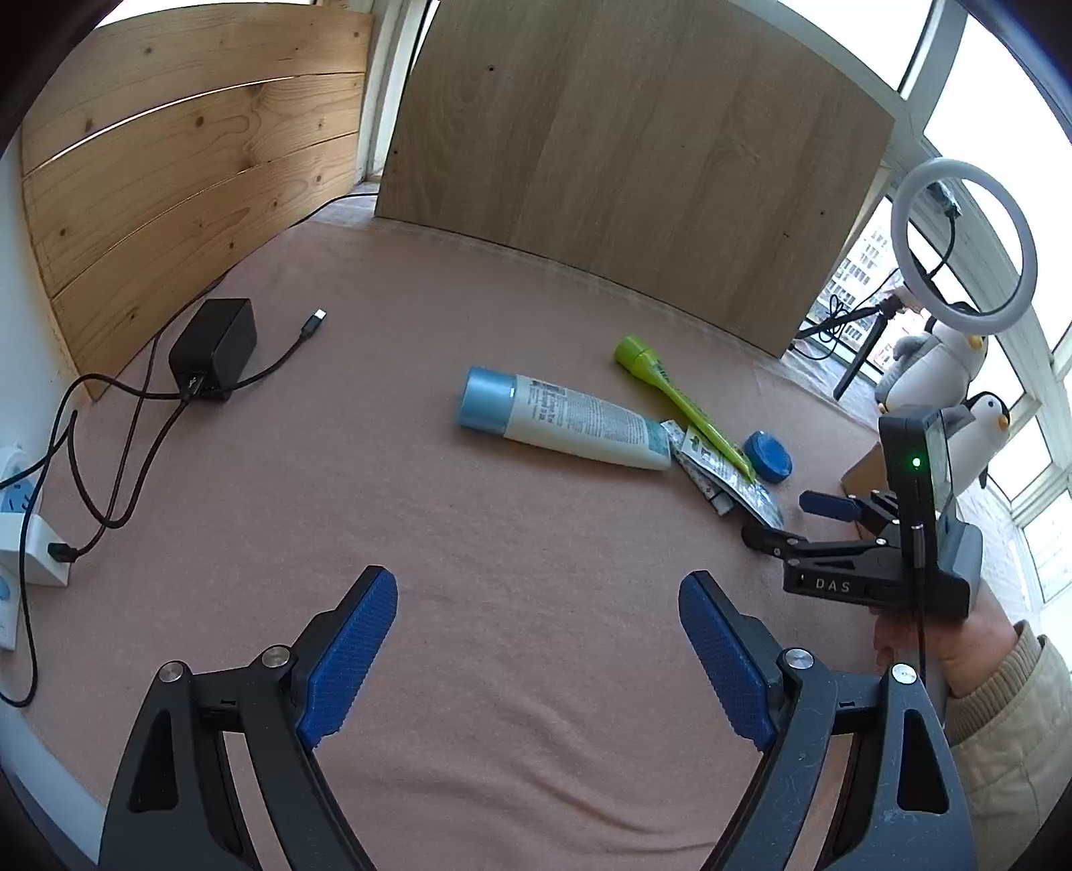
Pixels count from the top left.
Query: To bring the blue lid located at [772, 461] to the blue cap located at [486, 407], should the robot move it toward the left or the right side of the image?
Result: Left.
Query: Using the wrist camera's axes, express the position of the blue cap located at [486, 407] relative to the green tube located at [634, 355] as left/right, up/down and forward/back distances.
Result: Left by 107mm / down by 53mm / back by 84mm.
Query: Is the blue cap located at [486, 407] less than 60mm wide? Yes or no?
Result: Yes.
